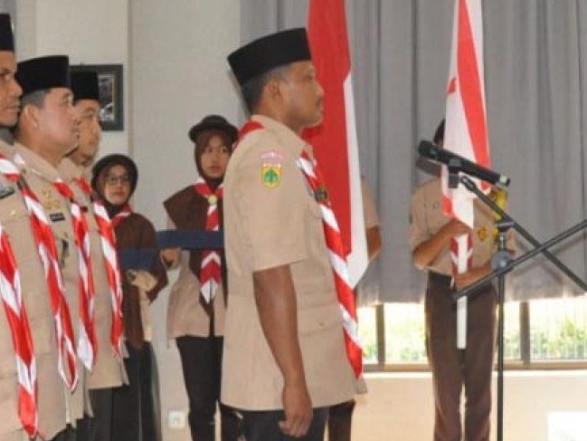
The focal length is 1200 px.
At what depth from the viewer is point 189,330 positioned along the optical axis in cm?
549

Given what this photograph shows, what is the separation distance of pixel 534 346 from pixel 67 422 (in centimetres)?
377

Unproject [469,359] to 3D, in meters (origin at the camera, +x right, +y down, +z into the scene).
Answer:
(0.83, 0.65, 5.63)

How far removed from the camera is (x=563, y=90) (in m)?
6.14

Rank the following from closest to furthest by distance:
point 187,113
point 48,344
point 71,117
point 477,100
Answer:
point 48,344 → point 71,117 → point 477,100 → point 187,113

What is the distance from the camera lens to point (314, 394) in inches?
128

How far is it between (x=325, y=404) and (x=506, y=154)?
10.4 feet

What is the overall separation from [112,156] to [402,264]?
1.57 m

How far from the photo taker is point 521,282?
20.0 ft

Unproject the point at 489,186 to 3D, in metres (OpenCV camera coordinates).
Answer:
(0.90, -0.16, 5.53)

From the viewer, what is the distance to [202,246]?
5461 millimetres

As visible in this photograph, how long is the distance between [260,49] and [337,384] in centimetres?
94

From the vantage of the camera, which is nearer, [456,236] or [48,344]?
[48,344]

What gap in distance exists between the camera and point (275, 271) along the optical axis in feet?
10.2

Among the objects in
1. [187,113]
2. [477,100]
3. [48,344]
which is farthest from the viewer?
[187,113]

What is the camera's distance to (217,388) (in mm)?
5552

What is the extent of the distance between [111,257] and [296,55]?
3.35 ft

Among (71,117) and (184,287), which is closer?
(71,117)

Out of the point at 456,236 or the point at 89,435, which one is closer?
the point at 89,435

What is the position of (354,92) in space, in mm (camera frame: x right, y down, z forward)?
(310, -653, 6158)

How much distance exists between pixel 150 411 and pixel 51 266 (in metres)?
2.50

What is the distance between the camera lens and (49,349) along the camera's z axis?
2.98 meters

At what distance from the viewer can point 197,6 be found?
634cm
